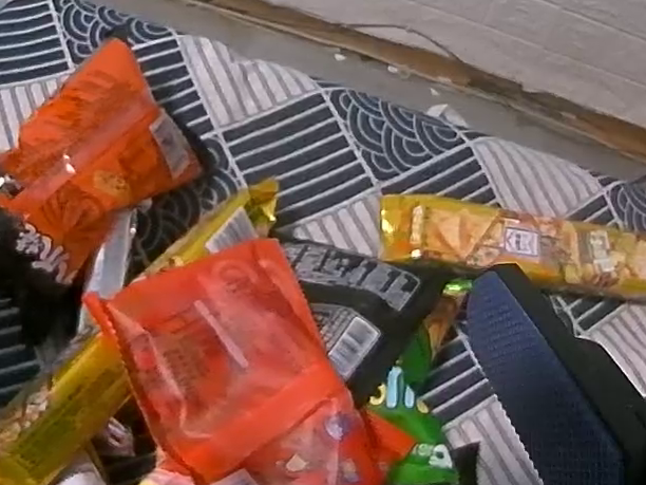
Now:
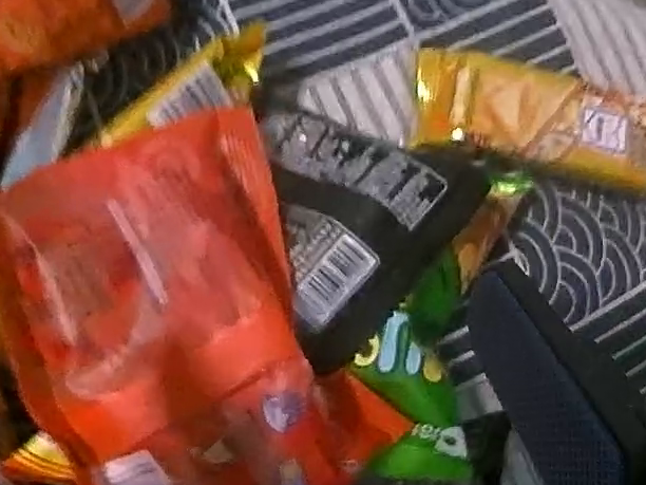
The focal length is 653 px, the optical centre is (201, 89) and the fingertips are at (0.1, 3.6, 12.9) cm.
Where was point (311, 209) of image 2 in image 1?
[328, 303]
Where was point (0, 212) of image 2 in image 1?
[116, 313]
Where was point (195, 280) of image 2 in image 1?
[267, 350]
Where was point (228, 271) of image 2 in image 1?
[289, 341]
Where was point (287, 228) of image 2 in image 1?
[315, 316]
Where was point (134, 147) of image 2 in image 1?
[206, 265]
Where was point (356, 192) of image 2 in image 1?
[359, 290]
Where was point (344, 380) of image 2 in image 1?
[366, 414]
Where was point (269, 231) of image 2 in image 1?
[304, 318]
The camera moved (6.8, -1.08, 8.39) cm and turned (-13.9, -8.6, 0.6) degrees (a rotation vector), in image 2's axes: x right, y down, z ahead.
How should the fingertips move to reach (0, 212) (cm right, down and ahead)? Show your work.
Match in image 1: (116, 313)
Lens distortion: small
Corrected for the turn = (116, 313) rotated by (13.9, 8.6, -0.6) degrees = (218, 146)
Disparity in x = 218 - 0 = 218 px
Pixels from centre = 218 - 201 = 17 px
Depth = (focal length * move right - pixels from centre * move ahead) / disparity = (653 * 6.8 - 17 * 8.39) / 218 = (4440.4 - 142.63) / 218 = 4297.77 / 218 = 19.7 cm
Right of the camera ~ -6.3 cm
Down from the camera ~ 3.9 cm
From the fingertips = (right, down, depth) - fingertips = (-6.3, 3.9, 19.7) - (0.1, 3.6, 12.9) = (-6.4, 0.3, 6.8) cm
Between the fingers? no
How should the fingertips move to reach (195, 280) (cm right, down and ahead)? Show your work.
Match in image 1: (267, 350)
Lens distortion: noticeable, but triangulation still works here
Corrected for the turn = (267, 350) rotated by (13.9, 8.6, -0.6) degrees = (363, 182)
Disparity in x = 363 - 195 = 168 px
Pixels from centre = 363 - 201 = 162 px
Depth = (focal length * move right - pixels from centre * move ahead) / disparity = (653 * 6.8 - 162 * 8.39) / 168 = (4440.4 - 1359.18) / 168 = 3081.22 / 168 = 18.3 cm
Right of the camera ~ -0.2 cm
Down from the camera ~ 5.5 cm
From the fingertips = (right, down, depth) - fingertips = (-0.2, 5.5, 18.3) - (0.1, 3.6, 12.9) = (-0.3, 1.9, 5.4) cm
Between the fingers? no
